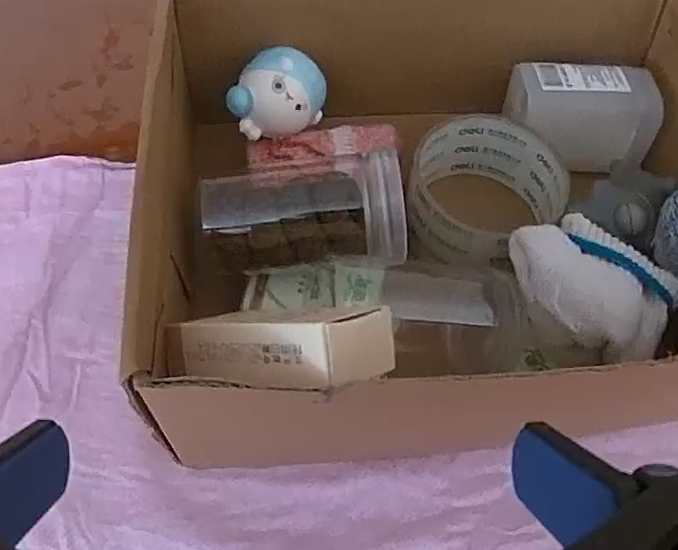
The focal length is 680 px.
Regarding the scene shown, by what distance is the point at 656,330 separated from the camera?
0.286 m

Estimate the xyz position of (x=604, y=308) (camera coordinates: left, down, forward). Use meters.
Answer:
(-0.109, 0.014, 0.265)

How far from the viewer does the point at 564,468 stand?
0.375ft

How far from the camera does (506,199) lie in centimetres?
38.3

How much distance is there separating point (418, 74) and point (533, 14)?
7.7cm

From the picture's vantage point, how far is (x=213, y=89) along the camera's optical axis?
0.377 meters

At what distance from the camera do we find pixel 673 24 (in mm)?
343

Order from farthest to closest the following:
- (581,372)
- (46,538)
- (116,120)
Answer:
(116,120) > (46,538) > (581,372)

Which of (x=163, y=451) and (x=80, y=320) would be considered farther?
(x=80, y=320)

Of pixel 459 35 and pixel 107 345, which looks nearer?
pixel 107 345

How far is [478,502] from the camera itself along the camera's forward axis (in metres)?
0.293

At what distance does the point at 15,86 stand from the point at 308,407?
14.07 inches

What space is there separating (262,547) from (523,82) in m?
0.269

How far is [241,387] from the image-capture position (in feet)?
0.680

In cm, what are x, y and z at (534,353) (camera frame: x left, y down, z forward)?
(-8.4, 3.4, 28.5)

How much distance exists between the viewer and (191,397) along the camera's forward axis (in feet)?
0.703

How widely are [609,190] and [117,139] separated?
0.291 m
